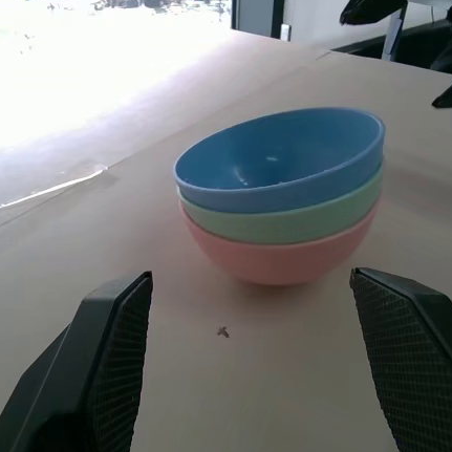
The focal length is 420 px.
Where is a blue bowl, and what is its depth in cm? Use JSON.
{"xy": [222, 179], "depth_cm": 31.2}
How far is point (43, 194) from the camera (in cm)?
36.7
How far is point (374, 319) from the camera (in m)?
0.091
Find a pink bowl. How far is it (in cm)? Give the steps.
Pixel: (293, 263)
Edge pixels: (200, 247), (358, 243)
Size in the image = sqrt((358 - 200)^2 + (247 - 243)^2) = 158 px
Real size ≈ 9.3 cm
Depth = focal length * real size / size in the image = 420 * 9.3 / 158 = 24.7 cm
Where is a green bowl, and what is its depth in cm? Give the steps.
Pixel: (332, 216)
Edge pixels: (194, 222), (374, 201)
Size in the image = sqrt((374 - 194)^2 + (222 - 201)^2) = 181 px
Real size ≈ 10.2 cm
Depth = focal length * real size / size in the image = 420 * 10.2 / 181 = 23.7 cm
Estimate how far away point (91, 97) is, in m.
0.547
